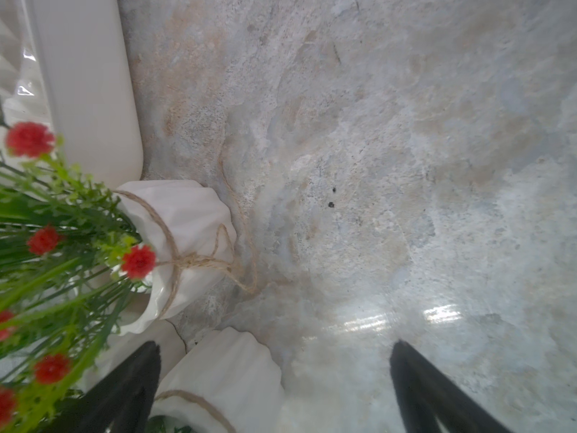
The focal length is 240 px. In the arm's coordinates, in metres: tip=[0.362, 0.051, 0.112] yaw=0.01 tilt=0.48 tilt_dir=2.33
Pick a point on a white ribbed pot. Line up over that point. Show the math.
White ribbed pot: pixel (224, 371)
Where the gripper would land: (326, 267)
Gap right in the picture: about -0.069 m
Gap up in the picture: about -0.071 m
Picture right, in the arm's axes = (cos(yaw), sin(yaw)) = (cos(0.01), sin(0.01)) = (1.000, 0.010)
Picture up, in the arm's axes = (-sin(yaw), cos(yaw)) = (-0.010, 1.000)
Move = gap right * picture right + gap up * picture up = -0.069 * (1.000, 0.010) + (-0.071) * (-0.010, 1.000) = (-0.068, -0.072) m
Target = tip + move = (0.362, 0.051) + (-0.068, -0.072) = (0.294, -0.021) m
Distance to move = sqrt((-0.068)^2 + (-0.072)^2) = 0.099 m
Lined up before the move (within 0.02 m)? 0.099 >= 0.02, so no
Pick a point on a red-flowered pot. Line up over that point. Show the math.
Red-flowered pot: pixel (188, 232)
Where the gripper would land: (326, 267)
Gap right in the picture: about -0.081 m
Gap up in the picture: about 0.033 m
Picture right, in the arm's axes = (cos(yaw), sin(yaw)) = (cos(0.01), sin(0.01)) = (1.000, 0.010)
Picture up, in the arm's axes = (-sin(yaw), cos(yaw)) = (-0.010, 1.000)
Move = gap right * picture right + gap up * picture up = -0.081 * (1.000, 0.010) + 0.033 * (-0.010, 1.000) = (-0.081, 0.032) m
Target = tip + move = (0.362, 0.051) + (-0.081, 0.032) = (0.281, 0.083) m
Distance to move = sqrt((-0.081)^2 + 0.032^2) = 0.087 m
Lined up before the move (within 0.02 m)? 0.087 >= 0.02, so no
